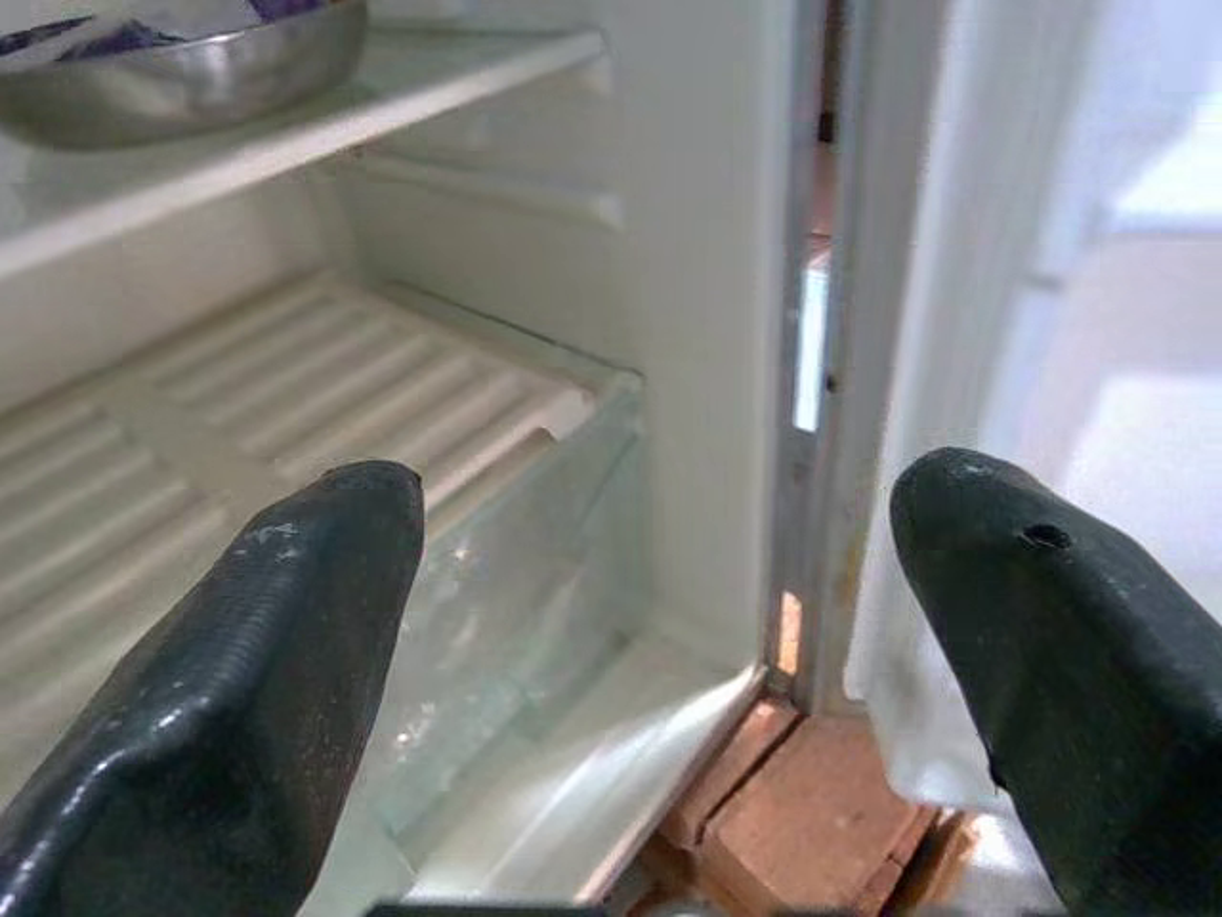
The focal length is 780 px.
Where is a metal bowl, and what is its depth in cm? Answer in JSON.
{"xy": [176, 90], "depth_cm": 24.6}
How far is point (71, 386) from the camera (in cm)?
45.9
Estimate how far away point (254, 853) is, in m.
0.062
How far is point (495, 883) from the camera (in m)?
0.446
